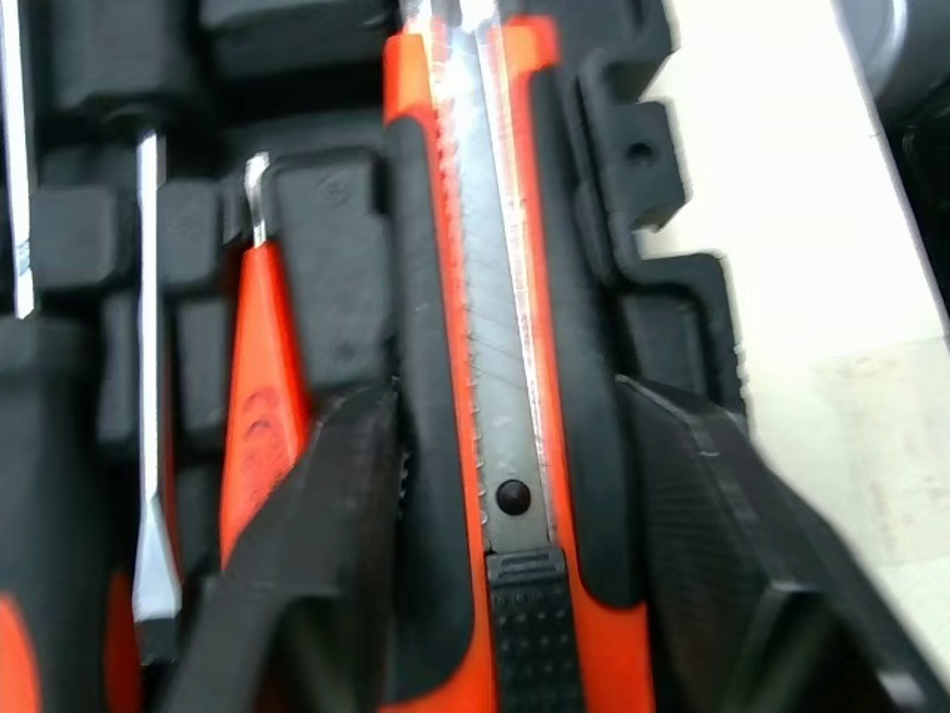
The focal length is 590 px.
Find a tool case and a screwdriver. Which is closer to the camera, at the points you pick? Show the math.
Tool case: at (278, 77), depth ≈ 11.5 cm
Screwdriver: at (269, 415), depth ≈ 9.3 cm
Compare the depths: 9.3 < 11.5
Answer: screwdriver
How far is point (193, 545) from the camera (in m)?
0.093
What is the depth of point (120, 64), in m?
0.102
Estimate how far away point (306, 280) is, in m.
0.099
